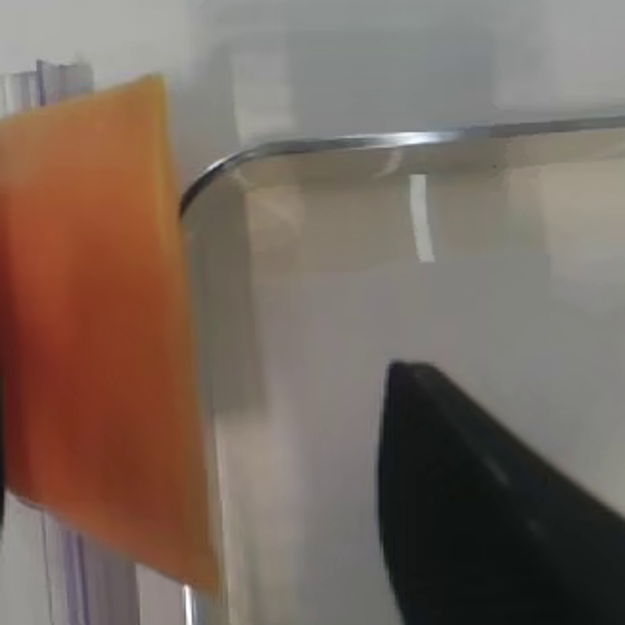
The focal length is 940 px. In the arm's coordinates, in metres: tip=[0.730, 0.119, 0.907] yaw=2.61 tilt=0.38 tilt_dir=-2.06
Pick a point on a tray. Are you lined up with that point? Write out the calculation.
Tray: at (489, 135)
Spot straight below the gripper: (192, 351)
Gap right in the image: about 0.070 m
Gap up in the image: about 0.039 m
Image right, in the arm's axes = (cos(yaw), sin(yaw)) = (cos(2.61), sin(2.61)) = (-0.862, 0.507)
Image up, in the arm's axes = (-sin(yaw), cos(yaw)) = (-0.507, -0.862)
Move = gap right * image right + gap up * image up = 0.070 * (-0.862, 0.507) + 0.039 * (-0.507, -0.862) = (-0.080, 0.002) m
Target = tip + move = (0.730, 0.119) + (-0.080, 0.002) = (0.650, 0.121) m
Length of the move = sqrt((-0.080)^2 + 0.002^2) = 0.080 m
Lined up (within 0.02 m)? 0.080 >= 0.02, so no
